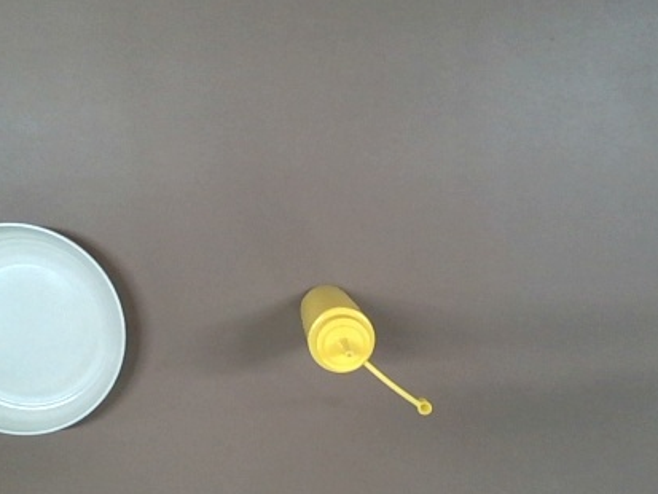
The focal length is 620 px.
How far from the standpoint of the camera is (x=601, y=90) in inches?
22.83

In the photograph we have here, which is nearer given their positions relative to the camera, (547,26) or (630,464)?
(547,26)

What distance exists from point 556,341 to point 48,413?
0.48m

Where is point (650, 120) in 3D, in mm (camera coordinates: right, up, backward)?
(284, 111, -586)

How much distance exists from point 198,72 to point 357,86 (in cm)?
14.1

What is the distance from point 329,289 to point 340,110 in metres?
0.16

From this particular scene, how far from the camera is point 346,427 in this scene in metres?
0.59

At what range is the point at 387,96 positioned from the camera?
56.4 cm

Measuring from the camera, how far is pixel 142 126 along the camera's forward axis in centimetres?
54.8

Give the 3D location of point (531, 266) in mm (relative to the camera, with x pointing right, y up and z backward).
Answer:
(185, -19, -588)

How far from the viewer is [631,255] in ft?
1.95

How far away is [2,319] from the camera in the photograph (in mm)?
545

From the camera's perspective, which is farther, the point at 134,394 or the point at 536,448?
the point at 536,448

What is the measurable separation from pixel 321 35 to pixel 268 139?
0.10m

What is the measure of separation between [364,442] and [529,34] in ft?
1.31

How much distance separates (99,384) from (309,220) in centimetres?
24.6

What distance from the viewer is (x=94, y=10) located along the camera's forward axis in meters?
0.54

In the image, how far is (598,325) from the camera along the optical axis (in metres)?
0.60

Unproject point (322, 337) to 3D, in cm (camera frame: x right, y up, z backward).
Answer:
(-0.5, -6.4, -43.5)

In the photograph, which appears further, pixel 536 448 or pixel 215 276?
pixel 536 448

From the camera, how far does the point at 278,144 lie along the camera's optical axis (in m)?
0.56
